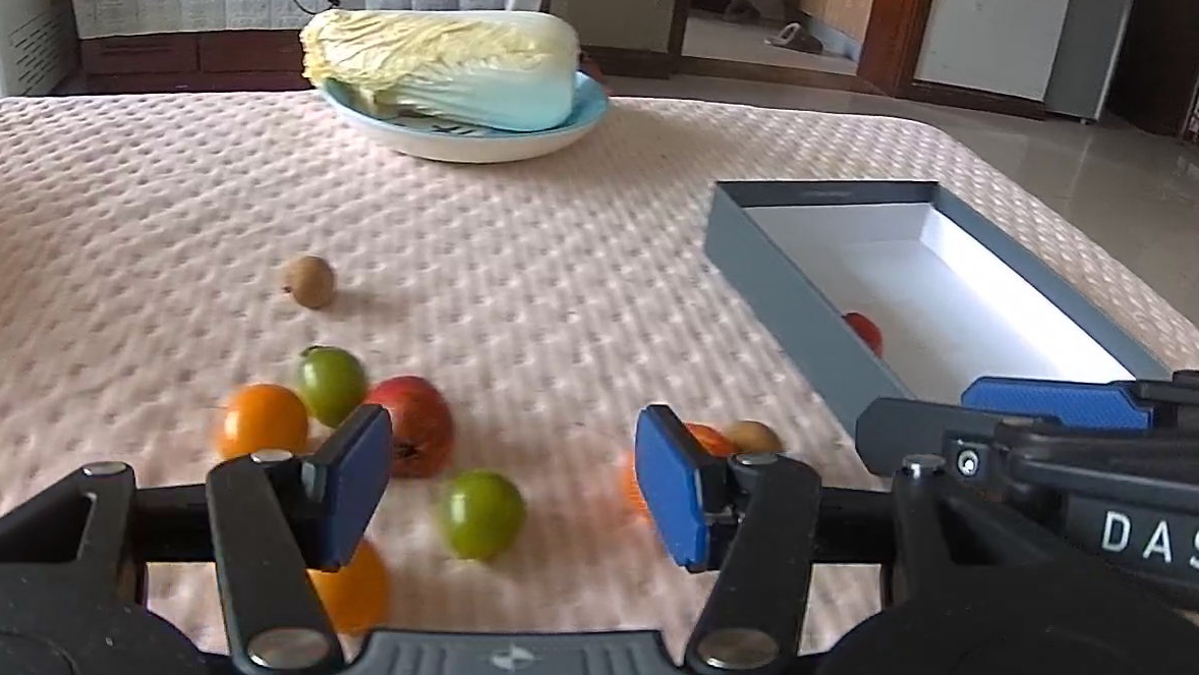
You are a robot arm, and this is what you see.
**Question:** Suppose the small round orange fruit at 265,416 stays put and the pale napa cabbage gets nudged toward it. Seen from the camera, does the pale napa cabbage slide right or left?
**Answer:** left

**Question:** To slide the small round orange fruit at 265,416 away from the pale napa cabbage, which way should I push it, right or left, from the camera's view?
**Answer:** left

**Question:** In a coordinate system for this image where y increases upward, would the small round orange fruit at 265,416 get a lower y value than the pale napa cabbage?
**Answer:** yes

